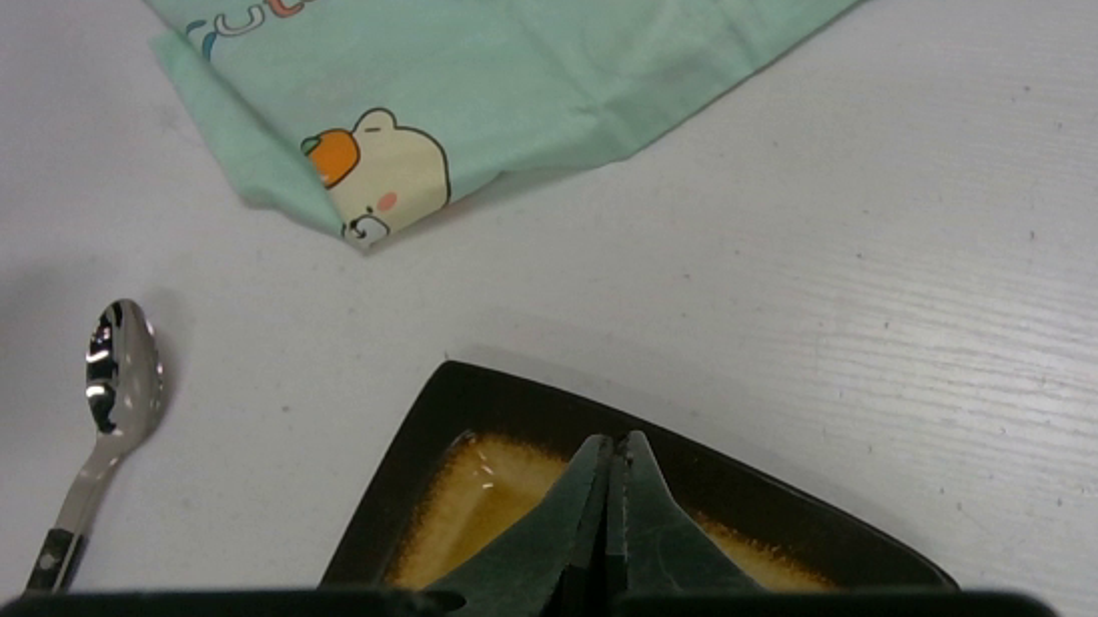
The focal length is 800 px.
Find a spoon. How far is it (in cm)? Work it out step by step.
Position in the image: (123, 361)
Opposite edges: (79, 557), (142, 312)
Size in pixels = √((142 − 79)² + (557 − 312)²) = 253 px
True size ≈ 10.5 cm
Distance from the camera = focal length × true size ÷ size in pixels = 800 × 10.5 ÷ 253 = 33.2 cm
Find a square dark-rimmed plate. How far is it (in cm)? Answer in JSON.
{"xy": [790, 537], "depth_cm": 25.2}
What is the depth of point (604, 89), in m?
0.33
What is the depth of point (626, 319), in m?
0.30
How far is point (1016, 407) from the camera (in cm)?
26.7
